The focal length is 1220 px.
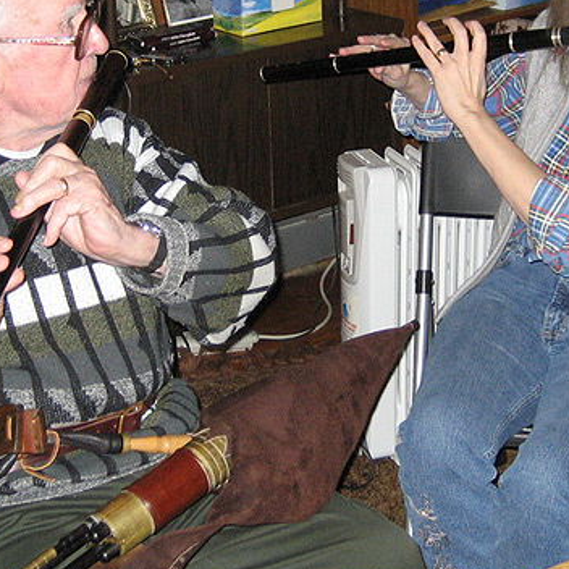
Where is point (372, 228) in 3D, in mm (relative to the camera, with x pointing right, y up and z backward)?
(160, 101, -2197)

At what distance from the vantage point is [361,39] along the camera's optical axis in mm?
1929

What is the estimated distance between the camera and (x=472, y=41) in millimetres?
1686

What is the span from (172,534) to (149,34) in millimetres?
1664

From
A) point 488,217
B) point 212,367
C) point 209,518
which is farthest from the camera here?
point 212,367

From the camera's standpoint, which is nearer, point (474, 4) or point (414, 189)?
point (414, 189)

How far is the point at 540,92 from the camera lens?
182 centimetres

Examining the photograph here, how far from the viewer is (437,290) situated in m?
2.27

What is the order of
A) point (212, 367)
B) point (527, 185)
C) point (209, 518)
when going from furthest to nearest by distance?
point (212, 367)
point (527, 185)
point (209, 518)

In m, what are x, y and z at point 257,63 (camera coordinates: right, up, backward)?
(-0.06, 0.49, -2.72)

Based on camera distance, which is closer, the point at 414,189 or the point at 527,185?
the point at 527,185

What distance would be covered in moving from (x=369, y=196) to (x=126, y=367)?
2.82 ft

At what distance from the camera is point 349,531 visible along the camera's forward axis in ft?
4.66

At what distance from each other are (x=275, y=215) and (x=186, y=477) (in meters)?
1.71

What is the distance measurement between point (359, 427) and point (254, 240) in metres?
0.26

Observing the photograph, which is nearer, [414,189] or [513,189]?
[513,189]

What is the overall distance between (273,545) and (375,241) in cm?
91

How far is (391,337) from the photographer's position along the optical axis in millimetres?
1491

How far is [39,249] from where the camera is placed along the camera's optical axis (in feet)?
4.56

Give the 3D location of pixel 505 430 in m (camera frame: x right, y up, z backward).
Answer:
(0.31, -0.21, -1.72)

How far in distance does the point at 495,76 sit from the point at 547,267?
0.32m

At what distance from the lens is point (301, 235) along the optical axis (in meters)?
3.11

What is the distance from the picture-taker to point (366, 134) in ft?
9.83
